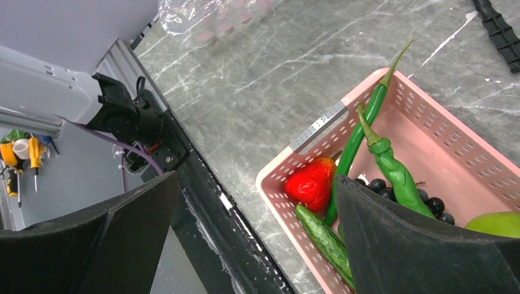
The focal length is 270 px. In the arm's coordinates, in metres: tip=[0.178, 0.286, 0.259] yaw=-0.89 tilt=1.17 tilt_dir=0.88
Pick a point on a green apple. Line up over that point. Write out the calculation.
Green apple: pixel (499, 223)
Going straight down, the gripper lands at: (339, 200)
Gap right in the image ≈ 0.152 m
Gap up in the image ≈ -0.028 m
Image right, in the arm's axes = (cos(yaw), sin(yaw)) = (cos(-0.89), sin(-0.89)) = (0.629, -0.777)
Image up, in the arm's axes = (-sin(yaw), cos(yaw)) = (0.777, 0.629)
Move = gap right · image right + gap up · image up = 0.152 · (0.629, -0.777) + (-0.028) · (0.777, 0.629) = (0.074, -0.136) m
Target = tip + move = (0.178, 0.286) + (0.074, -0.136) = (0.252, 0.150) m
Distance to move = √(0.074² + (-0.136)²) = 0.155 m
Lined up to begin with (within 0.02 m)? 0.155 ≥ 0.02, so no
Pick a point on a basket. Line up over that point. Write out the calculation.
Basket: pixel (450, 159)
Going straight down, the gripper lands at: (339, 200)
Gap right in the image ≈ 0.135 m
Gap up in the image ≈ 0.044 m
Image right, in the arm's axes = (cos(yaw), sin(yaw)) = (cos(-0.89), sin(-0.89)) = (0.629, -0.777)
Image up, in the arm's axes = (-sin(yaw), cos(yaw)) = (0.777, 0.629)
Move = gap right · image right + gap up · image up = 0.135 · (0.629, -0.777) + 0.044 · (0.777, 0.629) = (0.119, -0.077) m
Target = tip + move = (0.178, 0.286) + (0.119, -0.077) = (0.297, 0.209) m
Distance to move = √(0.119² + (-0.077)²) = 0.142 m
Lined up to begin with (within 0.02 m)? 0.142 ≥ 0.02, so no
